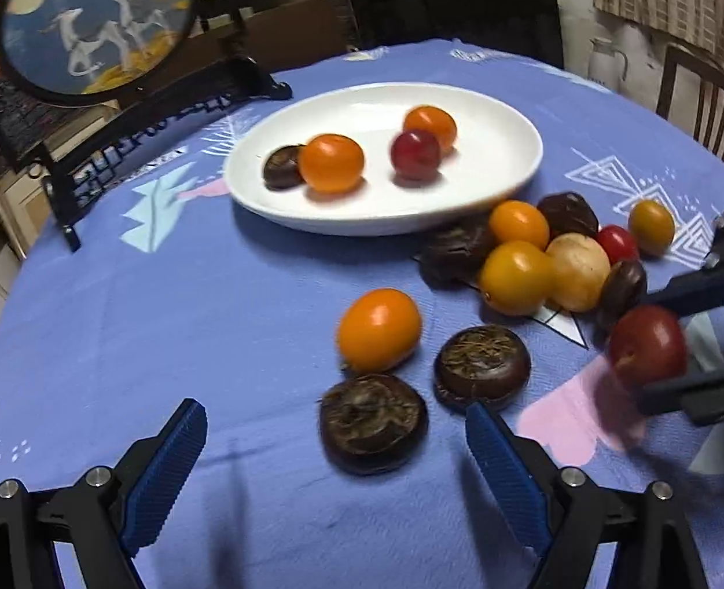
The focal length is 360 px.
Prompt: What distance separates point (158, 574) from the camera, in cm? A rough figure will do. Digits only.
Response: 10

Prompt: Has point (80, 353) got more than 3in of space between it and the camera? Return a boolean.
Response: True

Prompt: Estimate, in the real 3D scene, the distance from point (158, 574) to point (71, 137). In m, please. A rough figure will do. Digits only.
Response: 1.33

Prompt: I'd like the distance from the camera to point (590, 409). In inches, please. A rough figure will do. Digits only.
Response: 5

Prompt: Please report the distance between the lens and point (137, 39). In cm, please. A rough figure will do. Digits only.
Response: 32

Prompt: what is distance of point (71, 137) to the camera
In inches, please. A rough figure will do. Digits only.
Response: 32

